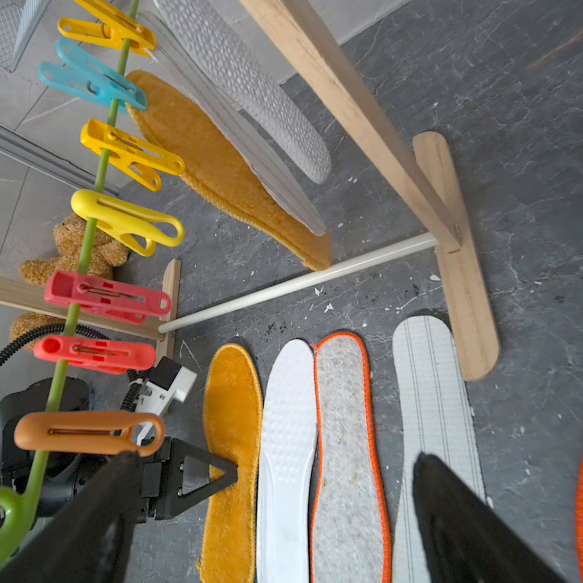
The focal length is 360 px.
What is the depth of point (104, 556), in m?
0.08
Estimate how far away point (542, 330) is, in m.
0.26
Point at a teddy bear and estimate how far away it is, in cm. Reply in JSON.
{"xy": [111, 253], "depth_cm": 71.6}
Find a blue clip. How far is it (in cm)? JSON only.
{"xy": [86, 79], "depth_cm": 20.2}
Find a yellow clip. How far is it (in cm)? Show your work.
Position in the image: (118, 29)
Edges: (91, 43), (115, 7)
Size in the image = √((115 - 91)² + (43 - 7)²) = 43 px
Physical size ≈ 2.5 cm
Distance from the camera = focal length × physical size / size in the image = 360 × 2.5 / 43 = 20.9 cm
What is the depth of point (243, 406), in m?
0.41
